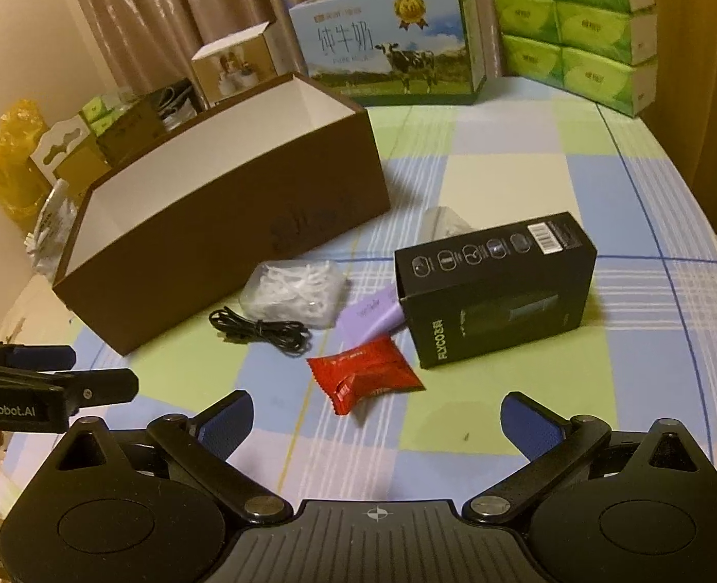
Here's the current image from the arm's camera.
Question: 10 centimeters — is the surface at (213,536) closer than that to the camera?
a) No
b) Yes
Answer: b) Yes

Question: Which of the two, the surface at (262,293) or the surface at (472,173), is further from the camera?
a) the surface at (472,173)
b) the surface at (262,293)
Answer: a) the surface at (472,173)

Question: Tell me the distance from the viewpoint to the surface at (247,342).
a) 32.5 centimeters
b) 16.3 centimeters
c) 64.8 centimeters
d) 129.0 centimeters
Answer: a) 32.5 centimeters

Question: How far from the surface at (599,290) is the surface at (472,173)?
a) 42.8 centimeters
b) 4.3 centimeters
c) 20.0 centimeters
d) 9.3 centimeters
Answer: c) 20.0 centimeters

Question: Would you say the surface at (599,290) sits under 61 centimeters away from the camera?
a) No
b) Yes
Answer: b) Yes

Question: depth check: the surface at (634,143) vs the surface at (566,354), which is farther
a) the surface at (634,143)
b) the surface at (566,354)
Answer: a) the surface at (634,143)

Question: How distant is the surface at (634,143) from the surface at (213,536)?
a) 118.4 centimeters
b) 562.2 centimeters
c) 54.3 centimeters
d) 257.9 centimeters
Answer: c) 54.3 centimeters

